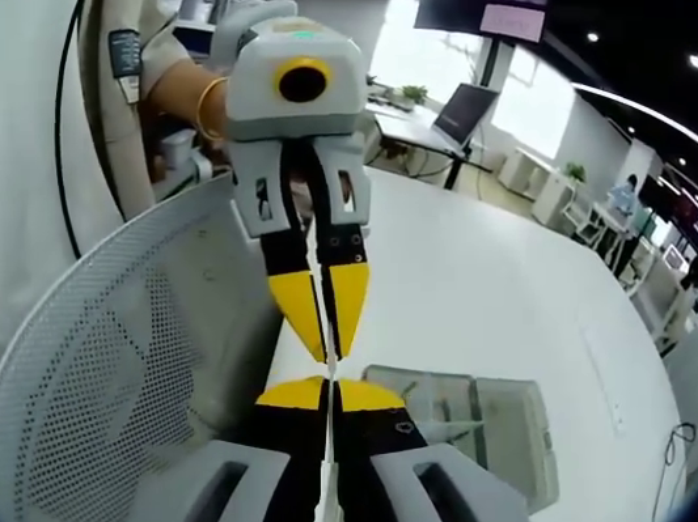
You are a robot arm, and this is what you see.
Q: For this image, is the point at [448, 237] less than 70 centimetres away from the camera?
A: Yes
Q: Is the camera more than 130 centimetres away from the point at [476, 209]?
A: No
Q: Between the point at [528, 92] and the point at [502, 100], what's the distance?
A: 60.0 centimetres
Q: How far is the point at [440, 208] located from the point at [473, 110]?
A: 39.8 centimetres
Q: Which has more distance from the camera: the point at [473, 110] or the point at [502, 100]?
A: The point at [502, 100]
